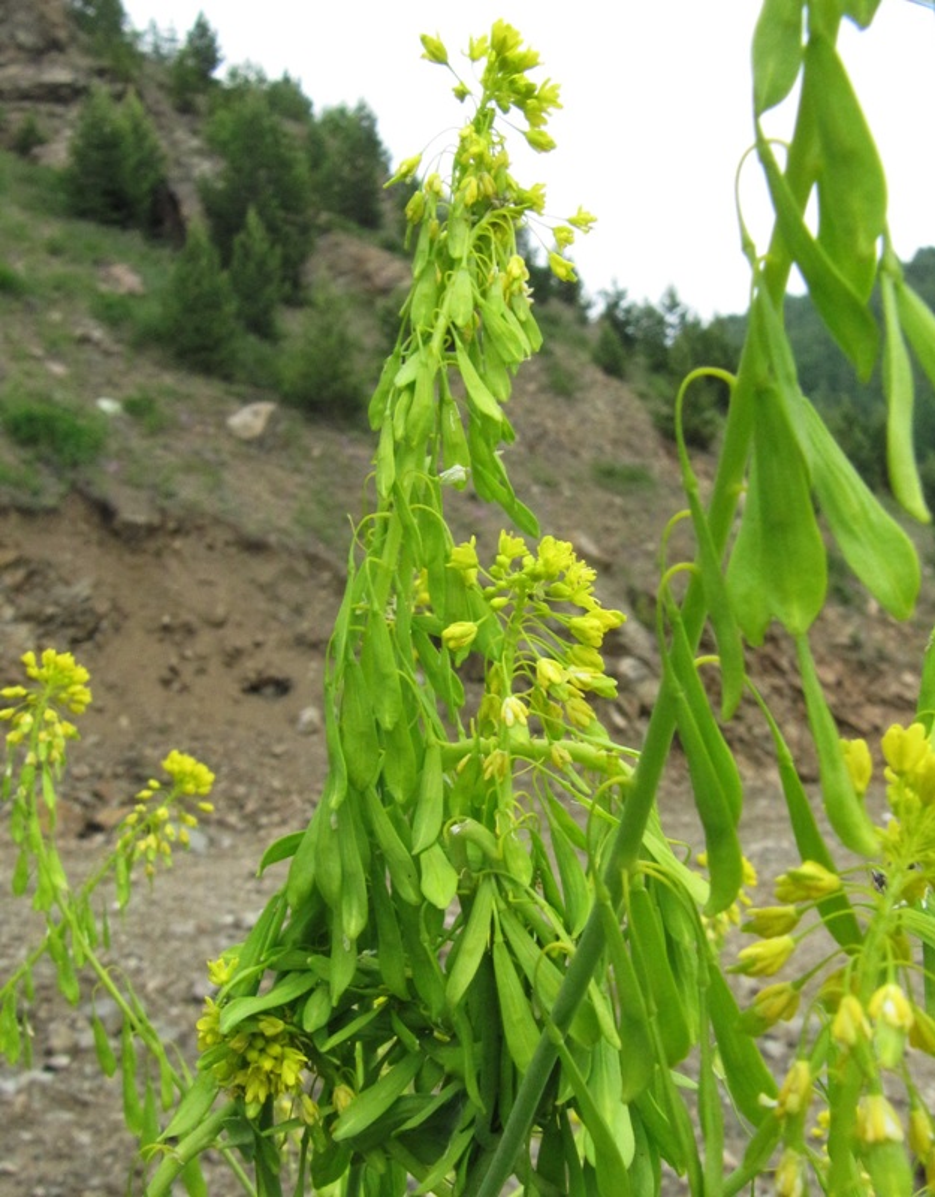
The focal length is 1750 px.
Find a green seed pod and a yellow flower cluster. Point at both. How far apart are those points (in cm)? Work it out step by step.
Green seed pod: pixel (471, 943), depth: about 19.7 cm
Yellow flower cluster: pixel (489, 147), depth: about 22.8 cm
Gap across the image: about 9.8 cm
Depth gap = 22.8 - 19.7 = 3.1 cm
Total distance = sqrt(gap across the image^2 + depth gap^2) = sqrt(9.8^2 + 3.1^2) = 10.3 cm
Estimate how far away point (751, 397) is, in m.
0.15
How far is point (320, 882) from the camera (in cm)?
20.3
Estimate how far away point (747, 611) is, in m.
0.15
